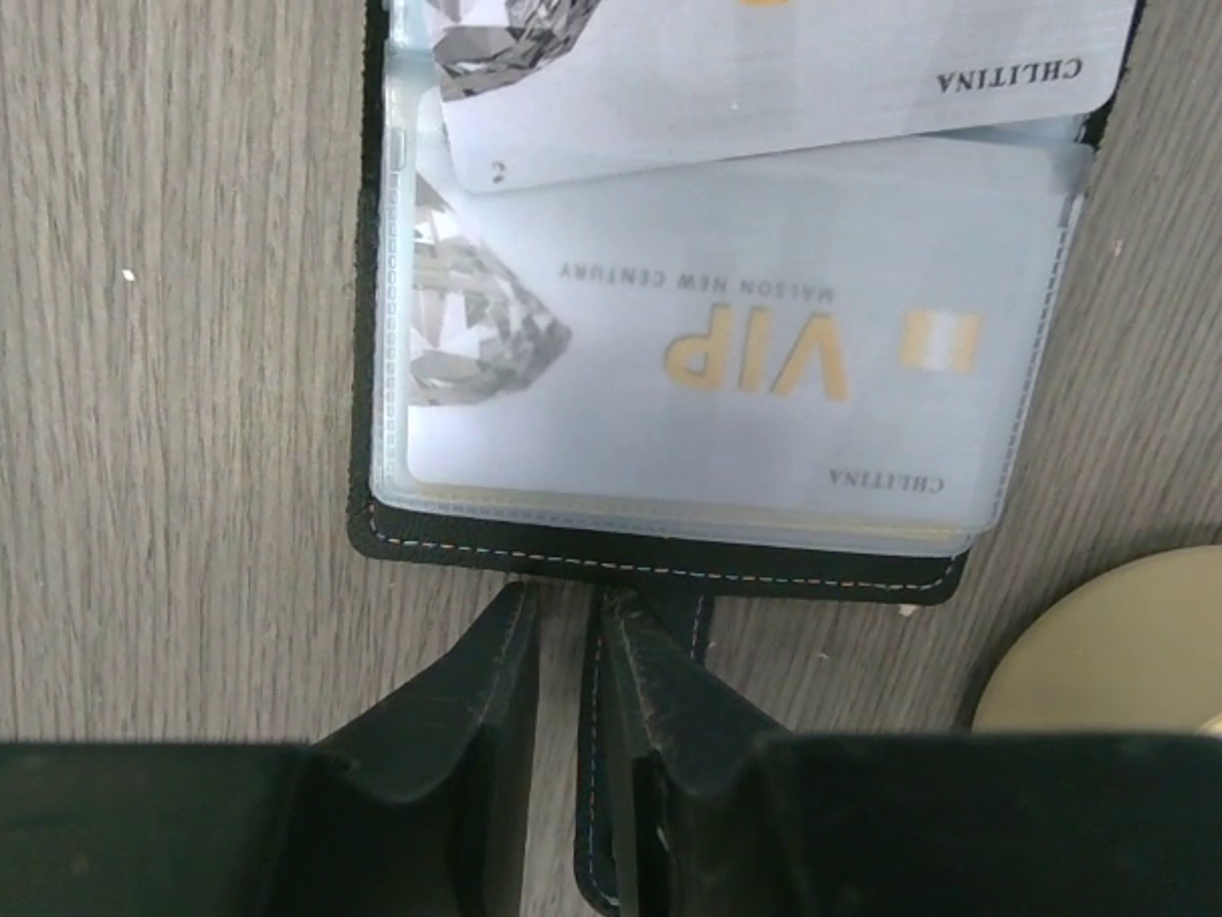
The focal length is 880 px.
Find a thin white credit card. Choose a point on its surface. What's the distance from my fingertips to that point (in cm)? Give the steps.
Where the fingertips would meet: pixel (565, 602), depth ≈ 14.9 cm
Thin white credit card: pixel (596, 89), depth ≈ 11.2 cm
Forward = object depth - fingertip depth = 11.2 - 14.9 = -3.7 cm
Right of the fingertips ≈ 0.5 cm
Down from the fingertips ≈ -7.0 cm
Distance = √(forward² + right² + down²) = √((-3.7)² + 0.5² + (-7.0)²) = 7.9 cm
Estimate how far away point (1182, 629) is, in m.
0.128
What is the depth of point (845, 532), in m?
0.135
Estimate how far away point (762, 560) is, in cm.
14.3
